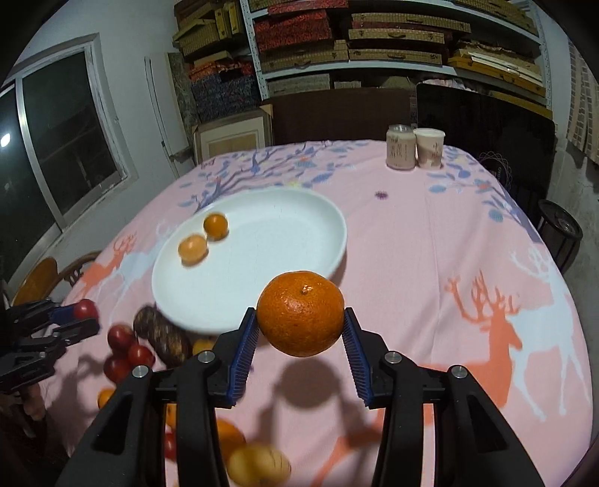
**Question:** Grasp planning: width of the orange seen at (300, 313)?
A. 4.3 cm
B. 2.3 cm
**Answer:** A.

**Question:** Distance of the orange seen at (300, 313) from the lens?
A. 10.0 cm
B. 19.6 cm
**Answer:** A.

